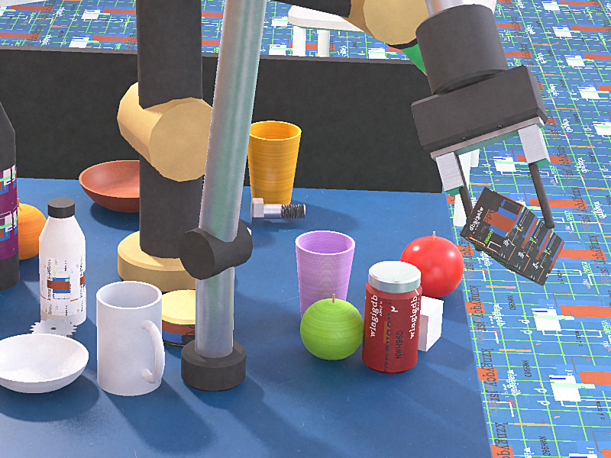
Input: Can you tell how far the bottle located at x=62, y=264 is from the camera? No need to be exact. Spell it out.
Output: six feet
Input: Can you tell how far the bowl located at x=40, y=362 is from the camera? No need to be exact. Spell it out.
Output: six feet
Input: Can you tell how far the box located at x=512, y=236 is from the camera? No need to be exact. Spell it out.
Output: five feet
Input: Can you tell how far the mug located at x=129, y=338 is from the camera? No need to be exact. Spell it out.
Output: six feet
Input: Can you tell how far point x=485, y=248 is from the camera? No need to be exact. Spell it out.
Output: five feet
Input: Can you tell how far point x=337, y=156 is from the camera? No need to be exact. Spell it out.
Output: eight feet
